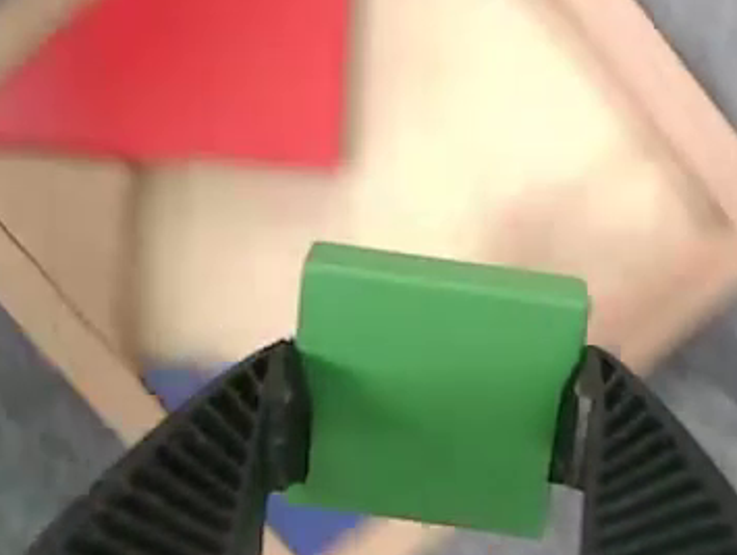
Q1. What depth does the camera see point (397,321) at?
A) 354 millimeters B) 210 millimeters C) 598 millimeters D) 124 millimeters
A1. D)

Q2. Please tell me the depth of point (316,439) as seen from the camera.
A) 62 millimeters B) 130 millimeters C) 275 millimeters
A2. B)

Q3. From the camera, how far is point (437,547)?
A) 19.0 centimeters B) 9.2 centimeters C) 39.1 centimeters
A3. A)

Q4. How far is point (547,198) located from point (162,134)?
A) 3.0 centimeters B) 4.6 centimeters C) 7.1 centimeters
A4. C)

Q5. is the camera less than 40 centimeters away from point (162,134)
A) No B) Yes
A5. B)

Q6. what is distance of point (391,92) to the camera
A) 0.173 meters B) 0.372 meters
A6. A)

